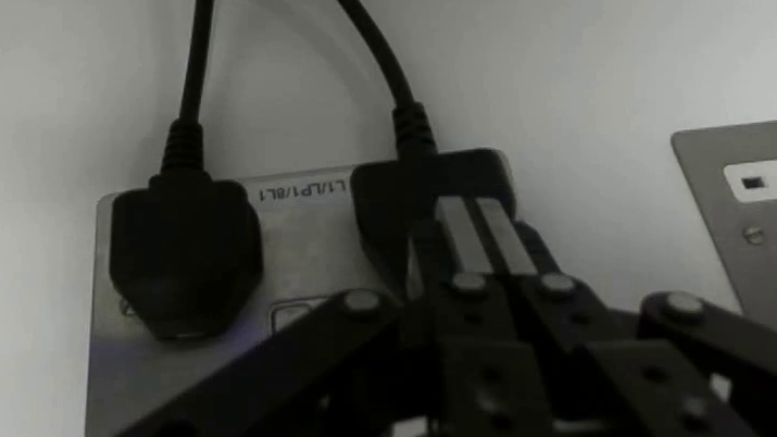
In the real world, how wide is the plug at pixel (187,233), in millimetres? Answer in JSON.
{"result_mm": 49}
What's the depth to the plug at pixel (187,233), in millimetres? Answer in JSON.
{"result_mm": 231}
